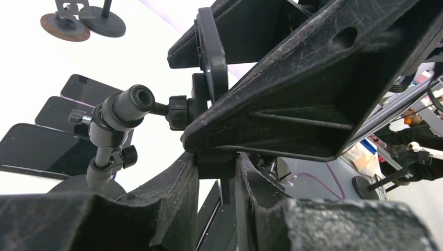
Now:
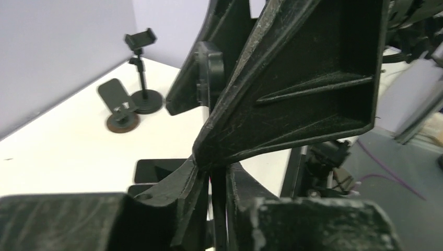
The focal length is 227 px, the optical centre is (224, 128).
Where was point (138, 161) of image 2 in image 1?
[73, 75]
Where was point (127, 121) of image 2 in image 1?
[72, 28]
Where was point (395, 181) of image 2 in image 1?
[321, 185]
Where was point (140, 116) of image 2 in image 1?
[91, 33]
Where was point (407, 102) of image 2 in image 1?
hidden
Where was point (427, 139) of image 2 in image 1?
[347, 161]
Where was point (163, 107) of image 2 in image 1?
[123, 37]
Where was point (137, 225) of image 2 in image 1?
on the gripper
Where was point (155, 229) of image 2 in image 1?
on the gripper
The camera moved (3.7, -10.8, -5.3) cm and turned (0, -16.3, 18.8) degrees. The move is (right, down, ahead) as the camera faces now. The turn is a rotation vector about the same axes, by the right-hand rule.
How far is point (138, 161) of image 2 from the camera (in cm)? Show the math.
Match in image 1: (73, 75)
Lens distortion: small
With the camera's turn undone = (73, 75) rotated by (0, 16.3, -18.8) degrees = (145, 117)
Parallax in y = 117 - 161 = -44 px
Pixels from centre = 117 - 128 = -11 px
Depth = (focal length * move down - pixels from centre * move ahead) / parallax = (227 * (-10.8) - (-11) * (-5.3)) / (-44) = (-2451.6 - 58.3) / (-44) = -2509.9 / (-44) = 57.0 cm
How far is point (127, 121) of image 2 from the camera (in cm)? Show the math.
Match in image 1: (72, 28)
Lens distortion: small
With the camera's turn undone = (72, 28) rotated by (0, 16.3, -18.8) degrees = (132, 79)
Parallax in y = 79 - 121 = -42 px
Pixels from centre = 79 - 128 = -49 px
Depth = (focal length * move down - pixels from centre * move ahead) / parallax = (227 * (-10.8) - (-49) * (-5.3)) / (-42) = (-2451.6 - 259.7) / (-42) = -2711.3 / (-42) = 64.6 cm
